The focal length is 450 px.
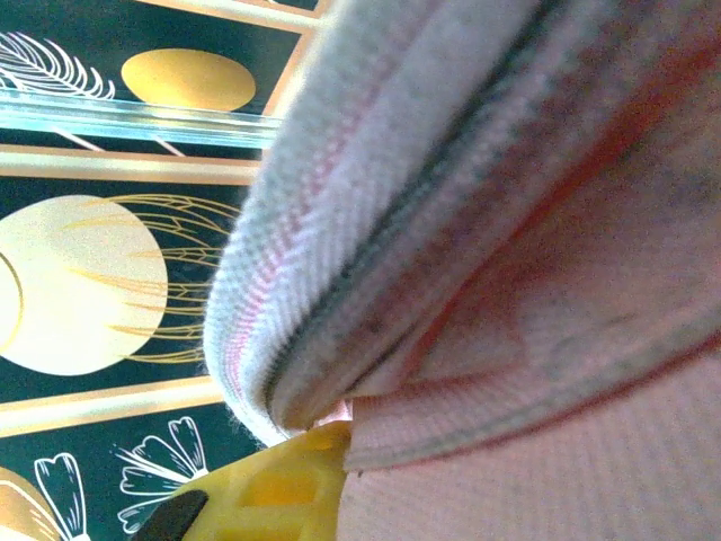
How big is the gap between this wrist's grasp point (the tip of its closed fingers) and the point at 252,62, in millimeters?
617

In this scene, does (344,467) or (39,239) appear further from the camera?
(39,239)

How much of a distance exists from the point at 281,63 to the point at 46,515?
67.1cm

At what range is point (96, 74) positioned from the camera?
58.7cm

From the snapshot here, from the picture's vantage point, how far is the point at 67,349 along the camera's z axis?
2.004 ft

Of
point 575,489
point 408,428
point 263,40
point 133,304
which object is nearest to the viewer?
point 575,489

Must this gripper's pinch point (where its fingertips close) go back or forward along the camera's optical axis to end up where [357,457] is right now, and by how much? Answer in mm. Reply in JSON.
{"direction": "back", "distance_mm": 21}

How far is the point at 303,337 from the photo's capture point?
0.267ft

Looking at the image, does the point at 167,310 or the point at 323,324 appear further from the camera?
the point at 167,310

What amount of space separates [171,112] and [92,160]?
0.137 meters

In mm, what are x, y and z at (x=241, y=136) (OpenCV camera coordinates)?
(-198, -231, 741)

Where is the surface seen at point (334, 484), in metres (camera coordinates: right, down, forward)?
(-0.004, 0.031, 0.067)

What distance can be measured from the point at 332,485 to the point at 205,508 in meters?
0.018

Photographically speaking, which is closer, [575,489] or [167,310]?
[575,489]

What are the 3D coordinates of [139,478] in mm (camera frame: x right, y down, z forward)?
(-312, 287, 623)

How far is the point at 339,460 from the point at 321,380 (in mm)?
18

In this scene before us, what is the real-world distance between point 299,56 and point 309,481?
0.623 m

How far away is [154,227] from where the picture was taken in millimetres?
682

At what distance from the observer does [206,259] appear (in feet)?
2.321

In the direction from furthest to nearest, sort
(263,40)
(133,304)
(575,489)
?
(133,304), (263,40), (575,489)

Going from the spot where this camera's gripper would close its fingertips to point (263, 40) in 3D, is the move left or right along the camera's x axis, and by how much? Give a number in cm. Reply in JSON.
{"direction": "left", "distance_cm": 12.4}

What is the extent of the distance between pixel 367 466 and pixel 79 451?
681mm

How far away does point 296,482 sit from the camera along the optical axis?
0.071 metres

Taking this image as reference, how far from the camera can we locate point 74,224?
637 millimetres

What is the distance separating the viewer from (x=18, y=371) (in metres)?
0.584

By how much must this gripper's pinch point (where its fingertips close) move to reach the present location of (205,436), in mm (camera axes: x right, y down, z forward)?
(-236, 210, 576)

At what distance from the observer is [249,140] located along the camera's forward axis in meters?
0.748
